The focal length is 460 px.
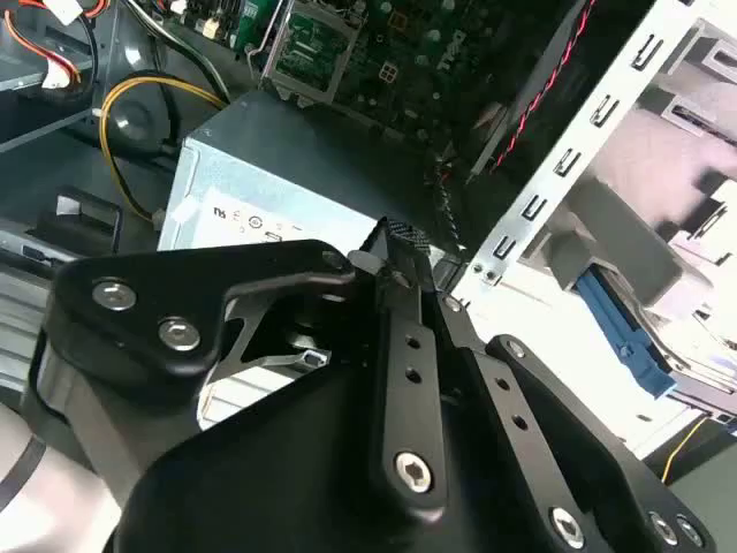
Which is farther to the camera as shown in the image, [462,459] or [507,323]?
[507,323]

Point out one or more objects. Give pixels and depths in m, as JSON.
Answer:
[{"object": "power supply", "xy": [288, 160], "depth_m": 0.223}]

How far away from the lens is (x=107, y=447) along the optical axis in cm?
6.7

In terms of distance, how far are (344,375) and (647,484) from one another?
6.0cm

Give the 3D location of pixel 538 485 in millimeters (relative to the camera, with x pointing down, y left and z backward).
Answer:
(32, -26, -69)

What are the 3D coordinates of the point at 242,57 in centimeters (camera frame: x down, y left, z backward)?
(-15.1, 8.6, -31.5)

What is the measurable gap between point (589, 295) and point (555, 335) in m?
0.116

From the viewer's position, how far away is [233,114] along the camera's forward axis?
239 mm

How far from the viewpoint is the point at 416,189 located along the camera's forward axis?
0.272 metres

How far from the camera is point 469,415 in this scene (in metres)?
0.090

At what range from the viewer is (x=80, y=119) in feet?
1.054

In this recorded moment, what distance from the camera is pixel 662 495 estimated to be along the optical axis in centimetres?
8.3

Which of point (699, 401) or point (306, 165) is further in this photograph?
point (699, 401)

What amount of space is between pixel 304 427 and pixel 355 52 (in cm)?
28.2

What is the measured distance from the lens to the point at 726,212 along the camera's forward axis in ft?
1.155

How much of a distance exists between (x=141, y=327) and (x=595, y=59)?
0.177 meters

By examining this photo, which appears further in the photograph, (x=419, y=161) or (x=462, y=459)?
(x=419, y=161)

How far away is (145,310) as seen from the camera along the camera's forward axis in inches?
2.88
